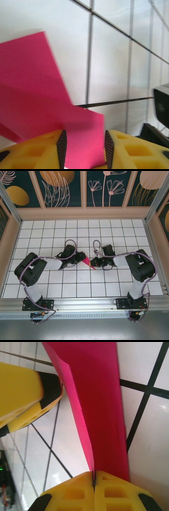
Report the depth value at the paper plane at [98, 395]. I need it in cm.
Around 9.4cm.
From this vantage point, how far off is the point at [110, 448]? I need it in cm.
Around 9.1cm.
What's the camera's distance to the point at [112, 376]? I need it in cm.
Around 9.1cm.
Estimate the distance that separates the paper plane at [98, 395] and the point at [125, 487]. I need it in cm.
Around 5.9cm.
